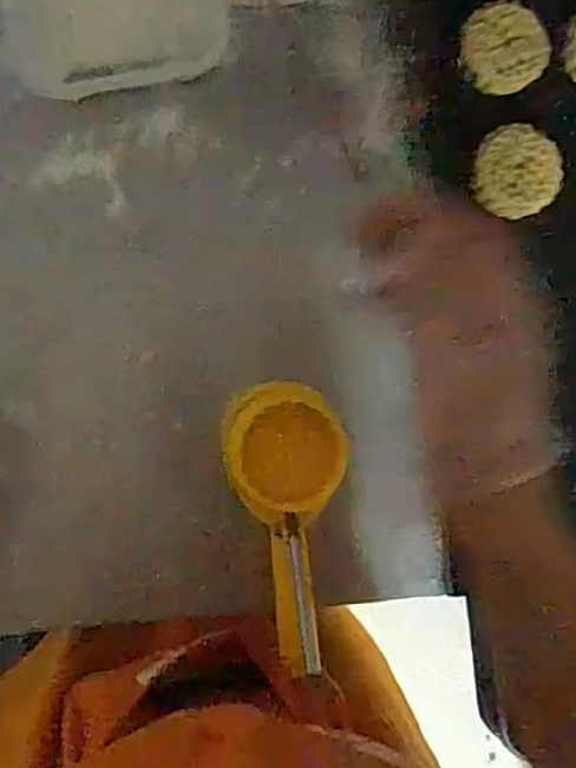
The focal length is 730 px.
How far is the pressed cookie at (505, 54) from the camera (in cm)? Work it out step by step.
Endpoints: (505, 0), (505, 95)
True span ≈ 7.3 cm
Apparent span = 95 - 0 = 95 px
Depth = focal length × true span / apparent span = 730 × 7.3 / 95 = 56.1 cm
